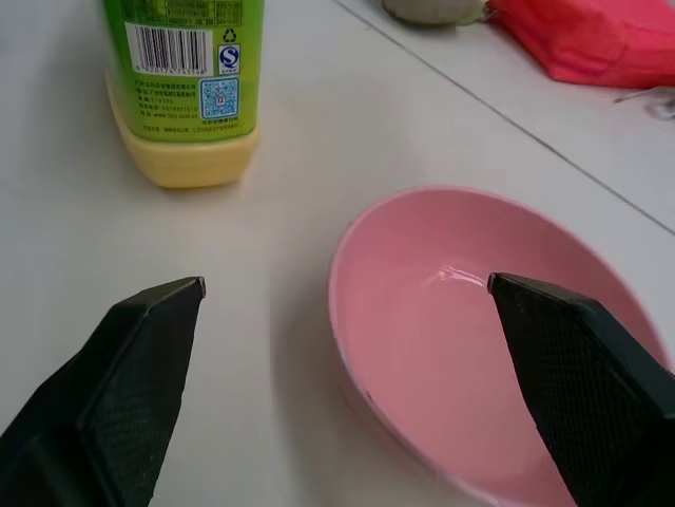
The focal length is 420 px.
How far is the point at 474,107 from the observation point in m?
0.340

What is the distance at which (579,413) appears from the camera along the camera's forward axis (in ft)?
0.225

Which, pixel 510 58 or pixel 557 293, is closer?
pixel 557 293

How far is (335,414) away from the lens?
0.538ft

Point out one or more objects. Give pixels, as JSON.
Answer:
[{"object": "bowl", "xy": [486, 348]}]

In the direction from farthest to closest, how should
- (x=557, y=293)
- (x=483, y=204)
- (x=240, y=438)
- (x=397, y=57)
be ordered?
(x=397, y=57)
(x=483, y=204)
(x=240, y=438)
(x=557, y=293)

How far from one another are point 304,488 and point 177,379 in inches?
3.41

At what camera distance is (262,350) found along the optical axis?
176mm

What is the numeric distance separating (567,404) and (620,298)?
118 mm

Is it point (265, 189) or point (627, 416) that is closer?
point (627, 416)

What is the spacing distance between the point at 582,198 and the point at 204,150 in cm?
25.4

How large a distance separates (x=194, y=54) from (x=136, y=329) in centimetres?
13.3

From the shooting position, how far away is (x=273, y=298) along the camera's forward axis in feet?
0.630

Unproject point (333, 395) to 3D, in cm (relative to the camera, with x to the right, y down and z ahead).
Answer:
(0.1, 5.7, 16.9)

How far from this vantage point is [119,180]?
220 mm

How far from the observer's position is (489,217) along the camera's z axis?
19.5cm

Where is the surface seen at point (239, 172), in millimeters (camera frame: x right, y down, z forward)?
(-49, -42, 220)

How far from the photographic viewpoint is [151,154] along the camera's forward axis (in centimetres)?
18.9
